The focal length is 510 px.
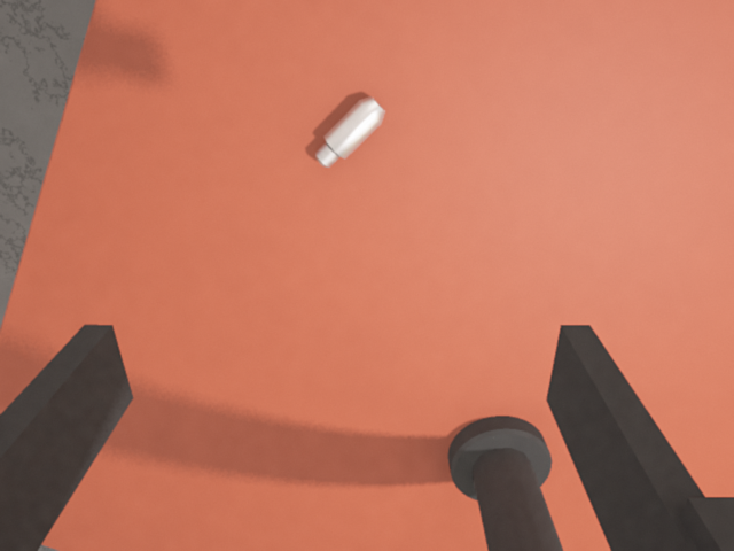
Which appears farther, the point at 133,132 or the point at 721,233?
the point at 721,233

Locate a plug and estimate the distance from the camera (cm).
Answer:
[351, 131], 32.8 cm

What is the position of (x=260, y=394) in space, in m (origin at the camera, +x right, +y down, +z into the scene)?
(-0.092, 0.103, 0.445)

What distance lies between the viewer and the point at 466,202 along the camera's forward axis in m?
0.369

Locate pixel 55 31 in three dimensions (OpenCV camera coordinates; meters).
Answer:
(-0.660, -0.516, 1.084)

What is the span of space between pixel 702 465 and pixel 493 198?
339 mm

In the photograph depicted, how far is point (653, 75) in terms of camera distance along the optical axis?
0.332 m

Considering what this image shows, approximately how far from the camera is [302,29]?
32.2cm

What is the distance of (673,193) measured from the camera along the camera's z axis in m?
0.365

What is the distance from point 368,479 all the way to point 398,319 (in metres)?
0.177

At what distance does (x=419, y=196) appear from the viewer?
368 mm

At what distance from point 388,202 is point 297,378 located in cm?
17.2

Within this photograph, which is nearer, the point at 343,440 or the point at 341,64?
the point at 341,64

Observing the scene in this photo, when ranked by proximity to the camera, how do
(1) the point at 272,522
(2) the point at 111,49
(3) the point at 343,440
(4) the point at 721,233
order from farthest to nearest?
1. (1) the point at 272,522
2. (3) the point at 343,440
3. (4) the point at 721,233
4. (2) the point at 111,49

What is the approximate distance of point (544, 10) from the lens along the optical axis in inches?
12.46

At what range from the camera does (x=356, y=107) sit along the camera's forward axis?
327 mm

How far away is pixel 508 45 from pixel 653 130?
0.116 metres

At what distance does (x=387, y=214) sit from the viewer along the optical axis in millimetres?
374
